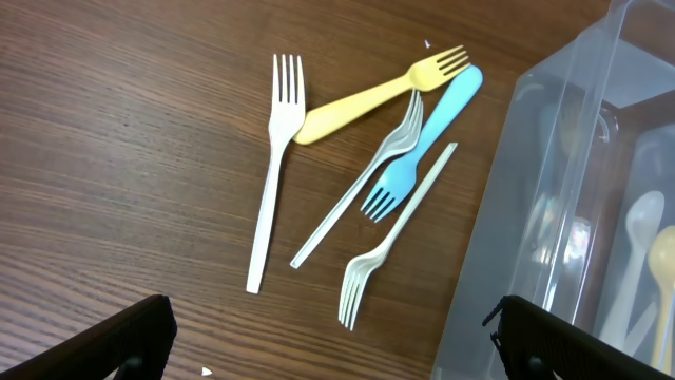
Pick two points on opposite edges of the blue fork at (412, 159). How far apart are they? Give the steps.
Physical size ≈ 15.7 cm
Edges: (369, 218), (480, 70)
Apparent size = sqrt((480 - 369)^2 + (218 - 70)^2) = 185 px
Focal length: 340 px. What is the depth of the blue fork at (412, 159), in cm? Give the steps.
Depth = focal length * physical size / apparent size = 340 * 15.7 / 185 = 28.9 cm
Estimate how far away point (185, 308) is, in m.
0.233
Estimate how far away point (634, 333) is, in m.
0.300
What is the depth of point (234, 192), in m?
0.246
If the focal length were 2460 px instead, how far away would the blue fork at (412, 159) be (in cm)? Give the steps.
Depth = focal length * physical size / apparent size = 2460 * 15.7 / 185 = 208.8 cm
